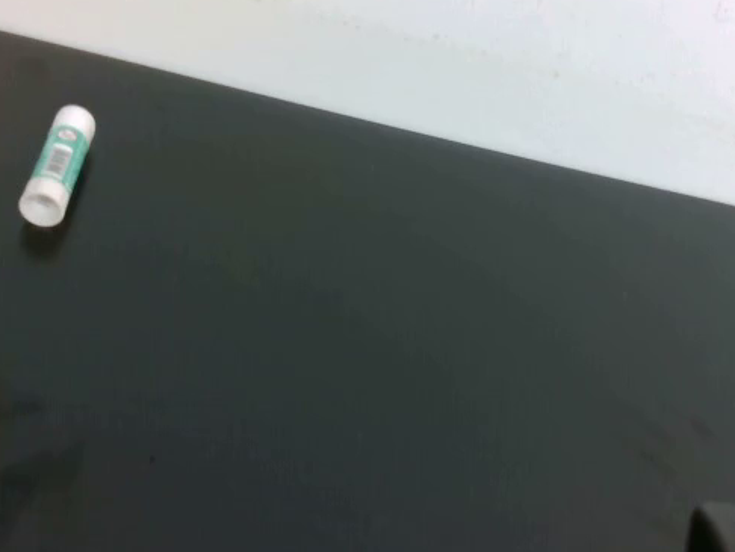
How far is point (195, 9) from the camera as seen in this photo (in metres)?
0.594

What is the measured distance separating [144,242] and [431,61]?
256 millimetres

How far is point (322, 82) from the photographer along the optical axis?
62.6 cm

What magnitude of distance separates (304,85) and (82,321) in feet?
0.916

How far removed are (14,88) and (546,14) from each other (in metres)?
0.332

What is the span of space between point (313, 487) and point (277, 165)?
0.790 feet

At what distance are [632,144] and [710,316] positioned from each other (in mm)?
165

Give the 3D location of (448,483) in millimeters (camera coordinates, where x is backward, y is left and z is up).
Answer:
(-390, -35, -89)

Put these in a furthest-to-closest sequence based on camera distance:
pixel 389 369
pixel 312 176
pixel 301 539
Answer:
pixel 312 176
pixel 389 369
pixel 301 539

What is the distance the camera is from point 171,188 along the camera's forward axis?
1.651 ft

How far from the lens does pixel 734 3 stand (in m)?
0.603

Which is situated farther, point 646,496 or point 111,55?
point 111,55

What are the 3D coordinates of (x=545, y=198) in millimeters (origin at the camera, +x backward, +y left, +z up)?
(-612, -119, 52)

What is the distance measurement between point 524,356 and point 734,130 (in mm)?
297

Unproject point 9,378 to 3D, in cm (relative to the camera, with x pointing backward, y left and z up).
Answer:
(-36.9, 14.3, -4.1)

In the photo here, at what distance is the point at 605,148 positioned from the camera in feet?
2.179

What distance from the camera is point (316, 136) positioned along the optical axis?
59.2 centimetres

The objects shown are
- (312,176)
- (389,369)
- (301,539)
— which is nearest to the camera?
(301,539)

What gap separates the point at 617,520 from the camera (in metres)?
0.399

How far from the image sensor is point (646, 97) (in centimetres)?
64.1

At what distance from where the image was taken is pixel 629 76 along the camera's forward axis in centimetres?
63.1

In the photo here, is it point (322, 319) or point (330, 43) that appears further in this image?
point (330, 43)
